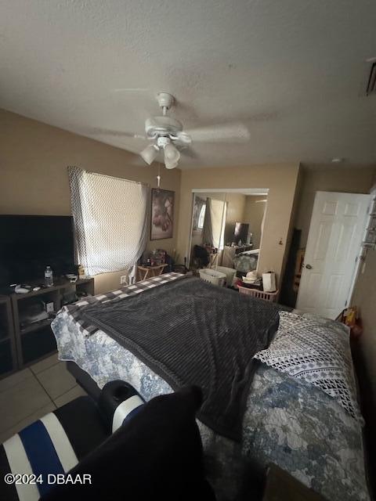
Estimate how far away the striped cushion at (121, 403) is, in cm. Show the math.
Edge pixels: (102, 418), (134, 387)
Real size: about 22.9 cm
Apparent size = sqrt((134 - 102)^2 + (418 - 387)^2) = 45 px
Focal length: about 200 px
Depth = focal length * real size / apparent size = 200 * 22.9 / 45 = 101.8 cm
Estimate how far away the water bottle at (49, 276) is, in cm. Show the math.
Edge pixels: (48, 266), (49, 287)
Real size: about 22.6 cm
Apparent size = sqrt((49 - 48)^2 + (287 - 266)^2) = 21 px
Depth = focal length * real size / apparent size = 200 * 22.6 / 21 = 215.2 cm
